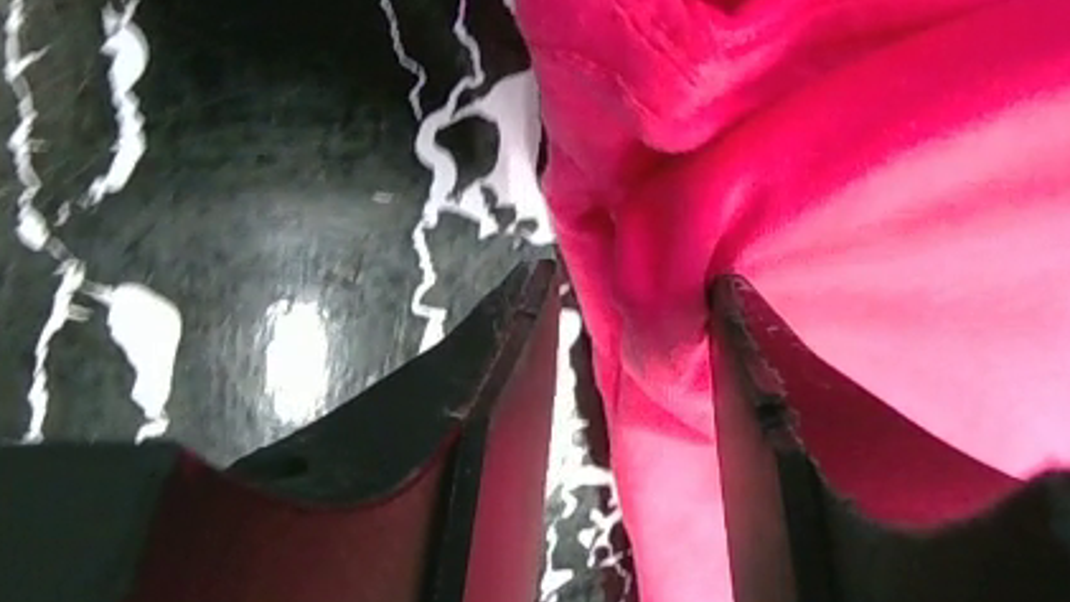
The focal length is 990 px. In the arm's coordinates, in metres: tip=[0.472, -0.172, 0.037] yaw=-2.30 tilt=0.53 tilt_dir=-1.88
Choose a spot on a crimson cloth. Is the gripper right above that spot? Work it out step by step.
Crimson cloth: at (1068, 204)
Going straight down, the gripper lands at: (634, 290)
Gap right in the image: about 0.076 m
Gap up in the image: about -0.001 m
Image right, in the arm's axes = (cos(yaw), sin(yaw)) = (cos(-2.30), sin(-2.30)) = (-0.666, -0.746)
Image up, in the arm's axes = (-sin(yaw), cos(yaw)) = (0.746, -0.666)
Move = gap right * image right + gap up * image up = 0.076 * (-0.666, -0.746) + (-0.001) * (0.746, -0.666) = (-0.051, -0.056) m
Target = tip + move = (0.472, -0.172) + (-0.051, -0.056) = (0.421, -0.228) m
Length of the move = sqrt((-0.051)^2 + (-0.056)^2) = 0.076 m
Lined up (within 0.02 m)? 0.076 >= 0.02, so no
